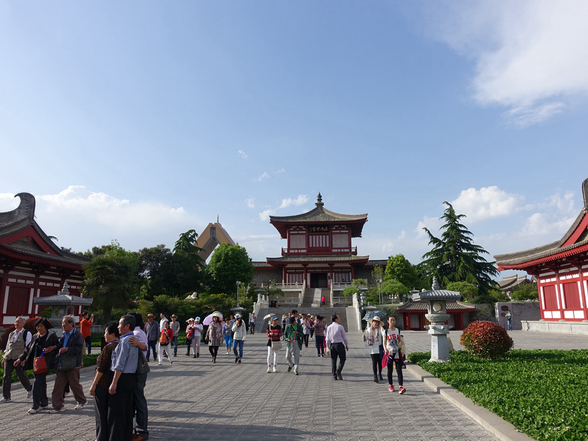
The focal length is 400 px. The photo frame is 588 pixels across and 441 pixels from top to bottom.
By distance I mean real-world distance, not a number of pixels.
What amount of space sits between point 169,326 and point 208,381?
459 cm

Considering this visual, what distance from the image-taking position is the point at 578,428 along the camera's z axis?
4.43 metres

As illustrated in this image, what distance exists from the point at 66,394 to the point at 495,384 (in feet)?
26.4

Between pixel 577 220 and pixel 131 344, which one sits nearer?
pixel 131 344

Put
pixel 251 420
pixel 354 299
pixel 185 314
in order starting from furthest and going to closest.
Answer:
pixel 354 299, pixel 185 314, pixel 251 420

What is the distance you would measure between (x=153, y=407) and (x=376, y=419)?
3.70m

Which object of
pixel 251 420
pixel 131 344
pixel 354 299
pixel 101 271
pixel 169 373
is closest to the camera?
pixel 131 344

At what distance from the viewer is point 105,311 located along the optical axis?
2085 centimetres

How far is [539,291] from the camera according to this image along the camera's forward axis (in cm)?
2771

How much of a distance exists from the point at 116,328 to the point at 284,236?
47.1m

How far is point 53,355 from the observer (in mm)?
6849

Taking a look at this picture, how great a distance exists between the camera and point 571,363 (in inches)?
371

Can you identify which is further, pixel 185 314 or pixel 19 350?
pixel 185 314

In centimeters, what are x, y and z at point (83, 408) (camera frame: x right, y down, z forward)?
(-352, 315, 681)

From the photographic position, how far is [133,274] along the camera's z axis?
21.4m

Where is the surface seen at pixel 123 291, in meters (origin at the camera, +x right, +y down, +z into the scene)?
(-8.63, 3.62, 20.64)

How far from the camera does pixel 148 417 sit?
19.9 feet

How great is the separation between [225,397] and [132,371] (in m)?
3.29

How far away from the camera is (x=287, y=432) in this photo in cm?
533

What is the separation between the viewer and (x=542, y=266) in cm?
2608

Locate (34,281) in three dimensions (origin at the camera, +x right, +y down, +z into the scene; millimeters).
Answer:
(-15814, 3707, 24907)

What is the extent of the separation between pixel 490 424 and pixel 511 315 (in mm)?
27445

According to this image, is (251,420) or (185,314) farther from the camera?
(185,314)
